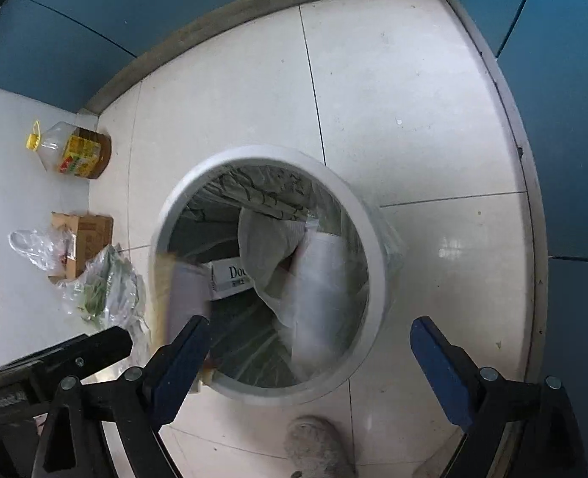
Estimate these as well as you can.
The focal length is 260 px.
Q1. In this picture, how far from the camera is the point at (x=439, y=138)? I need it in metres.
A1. 0.408 meters.

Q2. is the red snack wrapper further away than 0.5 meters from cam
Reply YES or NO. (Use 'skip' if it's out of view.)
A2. skip

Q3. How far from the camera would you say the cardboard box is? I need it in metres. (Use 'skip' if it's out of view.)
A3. 0.590 meters.

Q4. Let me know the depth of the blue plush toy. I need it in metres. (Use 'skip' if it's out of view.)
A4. skip

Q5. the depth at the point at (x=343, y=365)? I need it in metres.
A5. 0.205 meters.

